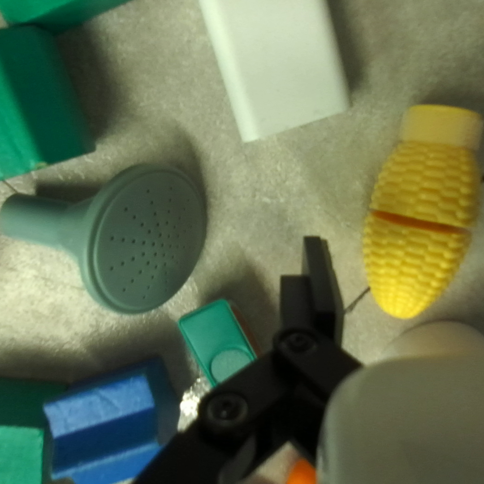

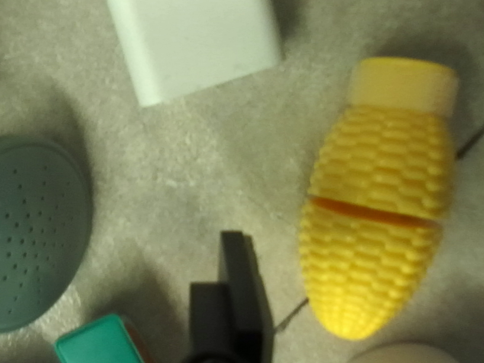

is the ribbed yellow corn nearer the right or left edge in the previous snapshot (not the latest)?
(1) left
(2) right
2

